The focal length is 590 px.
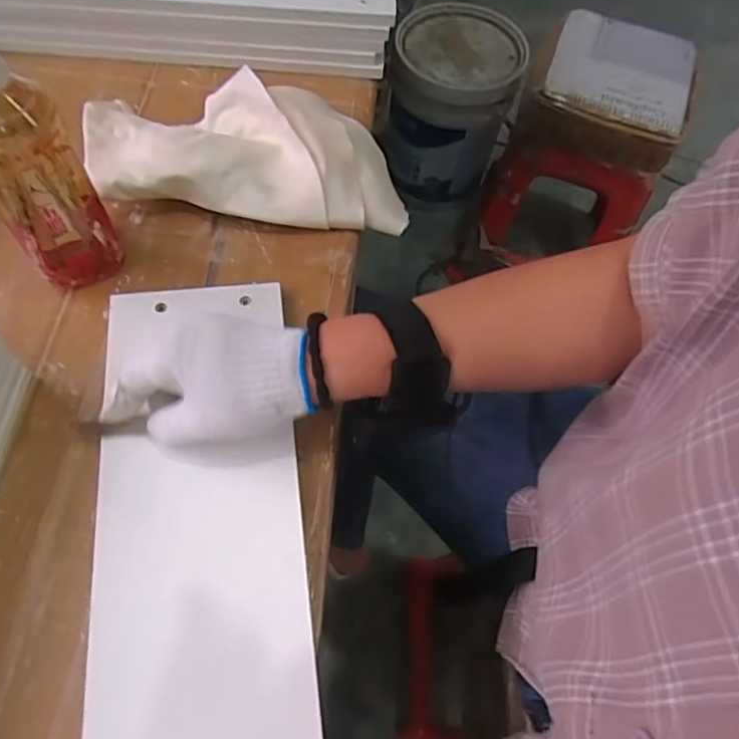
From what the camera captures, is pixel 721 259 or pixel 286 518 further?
pixel 286 518

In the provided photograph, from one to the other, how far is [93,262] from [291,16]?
311 millimetres

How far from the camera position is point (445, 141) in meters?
1.483

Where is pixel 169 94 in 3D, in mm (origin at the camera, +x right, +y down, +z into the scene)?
(-200, -272, 585)

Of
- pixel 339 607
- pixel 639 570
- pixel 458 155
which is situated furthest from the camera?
pixel 458 155

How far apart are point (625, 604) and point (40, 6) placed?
67.6 cm

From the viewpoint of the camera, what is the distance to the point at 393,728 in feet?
3.435

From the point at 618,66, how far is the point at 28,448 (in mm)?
1194

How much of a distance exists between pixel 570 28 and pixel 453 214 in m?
0.576

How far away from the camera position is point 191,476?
38.7cm

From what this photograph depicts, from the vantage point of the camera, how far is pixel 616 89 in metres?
1.123

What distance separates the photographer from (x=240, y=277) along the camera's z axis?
0.479 m

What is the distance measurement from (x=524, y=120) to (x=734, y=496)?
3.431 feet

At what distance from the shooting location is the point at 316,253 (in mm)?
505

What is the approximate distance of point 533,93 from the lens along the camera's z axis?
3.669ft

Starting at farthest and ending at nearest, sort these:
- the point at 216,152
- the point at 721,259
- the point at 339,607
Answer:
1. the point at 339,607
2. the point at 216,152
3. the point at 721,259

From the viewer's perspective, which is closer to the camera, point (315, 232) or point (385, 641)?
point (315, 232)

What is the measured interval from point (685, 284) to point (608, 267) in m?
0.066

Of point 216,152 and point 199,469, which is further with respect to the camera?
point 216,152

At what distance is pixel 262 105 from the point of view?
513 millimetres

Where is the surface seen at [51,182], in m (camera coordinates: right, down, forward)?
(-0.205, -0.120, 0.377)

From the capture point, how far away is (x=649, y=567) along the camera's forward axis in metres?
0.248

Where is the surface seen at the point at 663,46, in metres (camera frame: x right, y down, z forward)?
(0.565, -0.623, 1.176)
